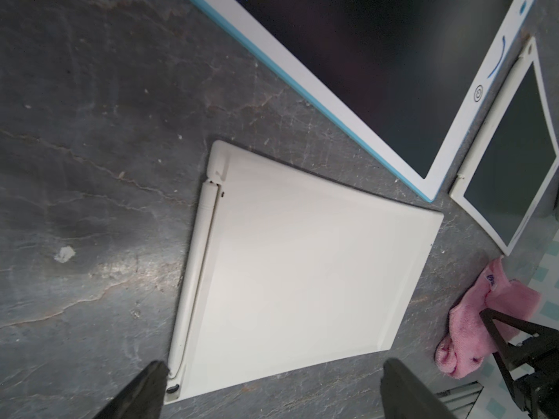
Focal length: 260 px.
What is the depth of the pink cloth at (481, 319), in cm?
36.1
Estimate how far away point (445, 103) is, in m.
0.218
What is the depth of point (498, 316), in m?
0.357
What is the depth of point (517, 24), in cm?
23.1
